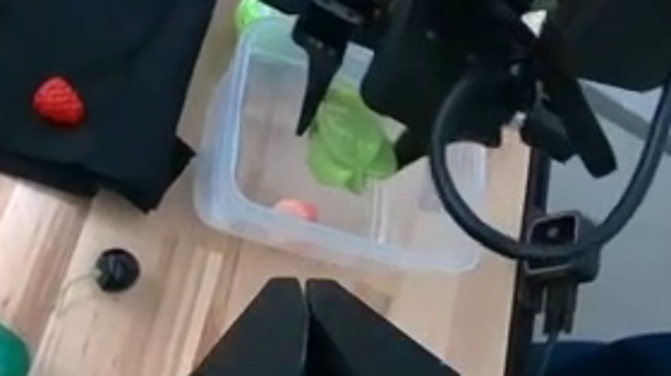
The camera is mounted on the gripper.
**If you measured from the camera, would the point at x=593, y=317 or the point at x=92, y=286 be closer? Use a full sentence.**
Of the point at x=593, y=317 and the point at x=92, y=286, the camera is closer to the point at x=92, y=286.

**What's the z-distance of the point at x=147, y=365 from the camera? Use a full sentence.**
In camera coordinates, the point at x=147, y=365 has a depth of 17 inches.

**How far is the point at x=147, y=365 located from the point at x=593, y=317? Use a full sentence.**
As the crow flies, the point at x=147, y=365 to the point at x=593, y=317 is 62 inches.

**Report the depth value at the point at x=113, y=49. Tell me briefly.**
The scene depth at the point at x=113, y=49 is 18 inches.

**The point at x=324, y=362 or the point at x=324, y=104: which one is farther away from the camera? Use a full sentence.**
Measured from the camera, the farther of the point at x=324, y=362 and the point at x=324, y=104 is the point at x=324, y=104.

